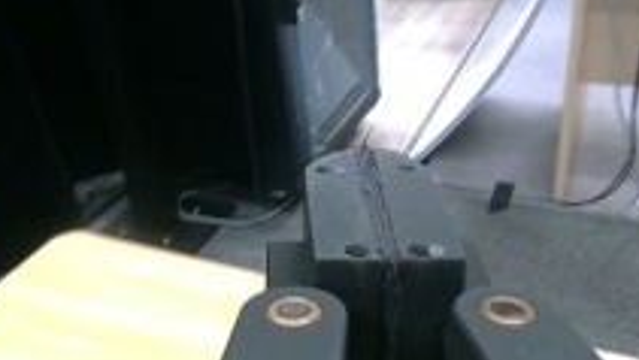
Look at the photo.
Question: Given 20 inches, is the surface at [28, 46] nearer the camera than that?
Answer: no

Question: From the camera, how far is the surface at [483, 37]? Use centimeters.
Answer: roughly 266.3 centimeters

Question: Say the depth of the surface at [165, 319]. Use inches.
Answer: roughly 20.0 inches

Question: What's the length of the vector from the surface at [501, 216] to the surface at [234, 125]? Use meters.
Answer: roughly 0.698 meters

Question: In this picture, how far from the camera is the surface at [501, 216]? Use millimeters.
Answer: roughly 1657 millimeters

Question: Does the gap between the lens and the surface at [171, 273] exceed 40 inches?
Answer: no

